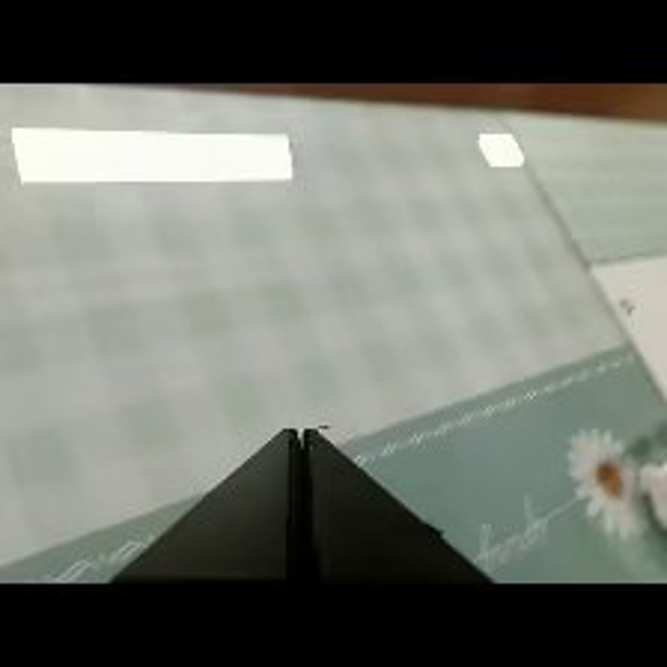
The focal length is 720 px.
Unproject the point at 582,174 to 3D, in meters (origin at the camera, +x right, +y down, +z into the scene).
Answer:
(0.391, -0.247, 1.032)

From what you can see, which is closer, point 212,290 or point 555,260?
point 212,290

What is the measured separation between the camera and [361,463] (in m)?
0.593

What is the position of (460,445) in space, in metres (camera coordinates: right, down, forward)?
(0.138, 0.093, 0.664)

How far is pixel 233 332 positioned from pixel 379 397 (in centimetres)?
14.7

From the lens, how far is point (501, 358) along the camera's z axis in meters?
0.758

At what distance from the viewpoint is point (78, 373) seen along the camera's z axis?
497 millimetres

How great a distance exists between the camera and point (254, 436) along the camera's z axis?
0.550 metres

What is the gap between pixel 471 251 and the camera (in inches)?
32.26

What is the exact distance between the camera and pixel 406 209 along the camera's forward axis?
78.8 centimetres

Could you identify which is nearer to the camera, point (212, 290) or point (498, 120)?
point (212, 290)

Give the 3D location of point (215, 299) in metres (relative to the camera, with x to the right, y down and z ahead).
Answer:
(-0.078, -0.038, 0.590)

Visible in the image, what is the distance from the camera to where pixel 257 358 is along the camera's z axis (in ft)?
1.920

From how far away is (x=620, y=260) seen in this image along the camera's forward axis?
984 mm

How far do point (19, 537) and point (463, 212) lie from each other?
0.610 metres

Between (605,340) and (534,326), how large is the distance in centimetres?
12.9

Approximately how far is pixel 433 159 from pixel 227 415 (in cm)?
46.8

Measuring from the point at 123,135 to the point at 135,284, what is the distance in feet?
0.476

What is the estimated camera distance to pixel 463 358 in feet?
2.373

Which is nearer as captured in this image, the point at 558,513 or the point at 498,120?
the point at 558,513

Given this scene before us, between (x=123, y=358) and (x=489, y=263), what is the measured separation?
472mm
